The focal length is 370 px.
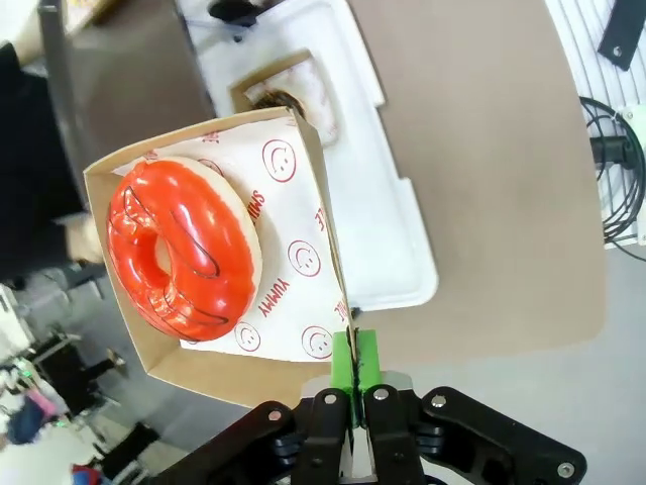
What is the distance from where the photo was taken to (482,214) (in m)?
0.446

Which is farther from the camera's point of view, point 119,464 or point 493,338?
point 119,464

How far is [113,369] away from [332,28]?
373.0cm

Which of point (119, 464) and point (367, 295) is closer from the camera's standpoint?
point (367, 295)

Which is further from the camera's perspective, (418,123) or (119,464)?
(119,464)

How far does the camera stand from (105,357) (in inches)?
123.94

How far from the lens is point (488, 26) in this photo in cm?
35.8

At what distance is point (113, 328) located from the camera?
2.895m

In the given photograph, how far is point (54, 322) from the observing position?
3.319m

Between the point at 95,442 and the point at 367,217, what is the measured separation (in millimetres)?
5736

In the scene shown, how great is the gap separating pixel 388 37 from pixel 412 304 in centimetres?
35.9

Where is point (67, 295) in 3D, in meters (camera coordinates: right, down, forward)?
(-2.433, 0.442, 2.999)

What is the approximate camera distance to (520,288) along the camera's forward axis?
1.519 ft

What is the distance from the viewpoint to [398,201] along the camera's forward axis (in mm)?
463

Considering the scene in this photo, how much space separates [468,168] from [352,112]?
0.163 meters

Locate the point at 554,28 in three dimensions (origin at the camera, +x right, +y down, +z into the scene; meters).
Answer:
(0.298, -0.276, 0.325)

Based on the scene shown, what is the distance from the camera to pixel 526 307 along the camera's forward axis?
0.469 meters
